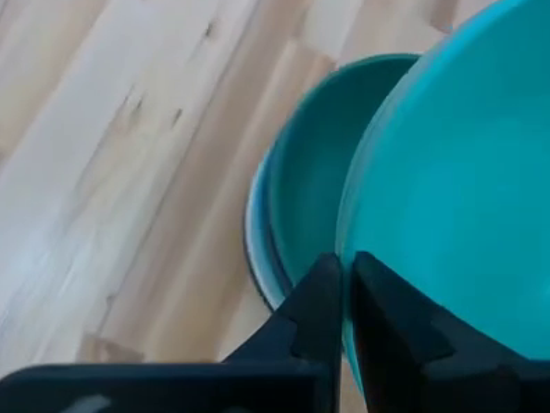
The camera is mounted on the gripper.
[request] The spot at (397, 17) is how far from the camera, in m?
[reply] around 0.397 m
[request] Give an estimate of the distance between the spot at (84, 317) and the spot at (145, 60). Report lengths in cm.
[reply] around 18.4 cm
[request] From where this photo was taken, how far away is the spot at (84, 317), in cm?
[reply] around 29.1 cm
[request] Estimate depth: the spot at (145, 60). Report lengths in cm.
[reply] around 33.4 cm
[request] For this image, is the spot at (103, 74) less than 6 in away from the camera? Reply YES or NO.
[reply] NO
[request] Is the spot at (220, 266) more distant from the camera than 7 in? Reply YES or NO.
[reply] YES
